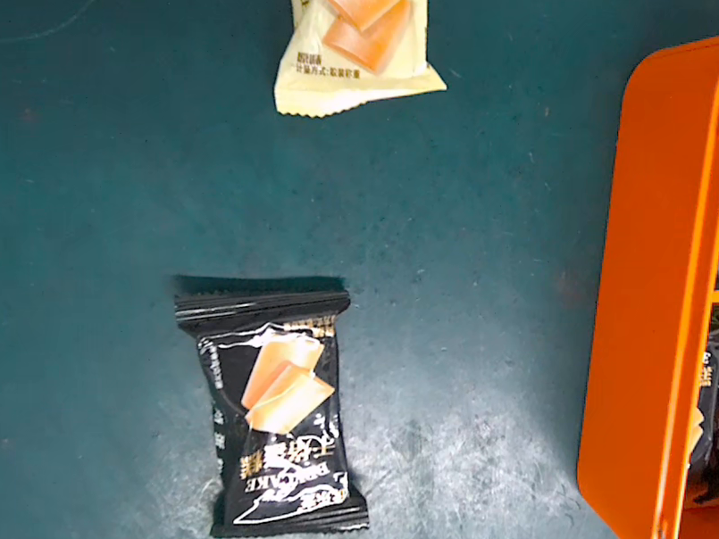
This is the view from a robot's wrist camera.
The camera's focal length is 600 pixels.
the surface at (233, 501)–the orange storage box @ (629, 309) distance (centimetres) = 14.7
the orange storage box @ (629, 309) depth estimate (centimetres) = 20.3
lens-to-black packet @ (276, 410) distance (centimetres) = 19.8
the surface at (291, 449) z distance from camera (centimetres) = 20.2
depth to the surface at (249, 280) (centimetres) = 20.7
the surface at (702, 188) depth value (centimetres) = 16.8
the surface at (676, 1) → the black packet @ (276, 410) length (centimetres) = 19.9
